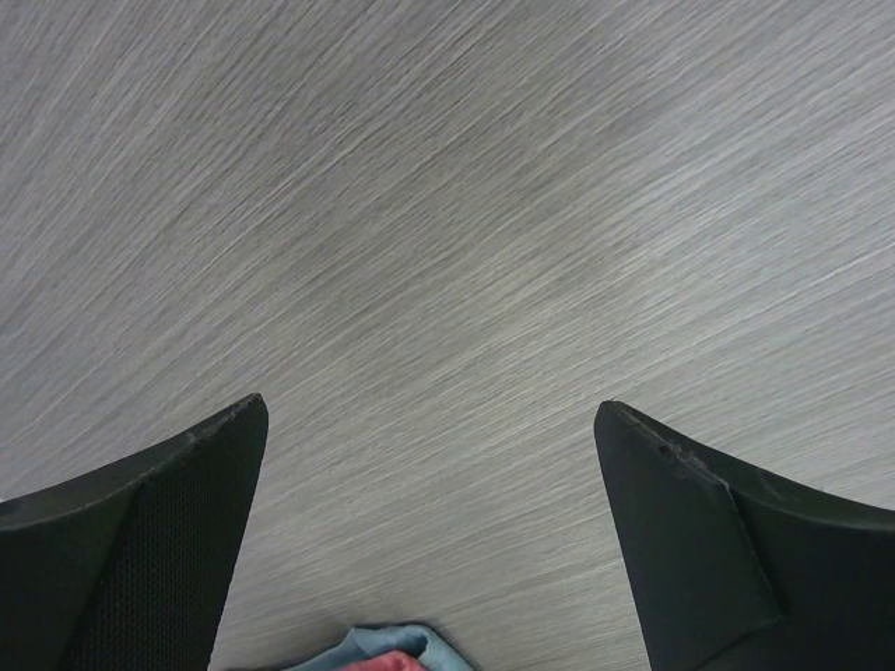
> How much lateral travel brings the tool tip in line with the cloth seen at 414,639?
Centering the tool tip on the cloth seen at 414,639 calls for a sideways translation of 20 millimeters left.
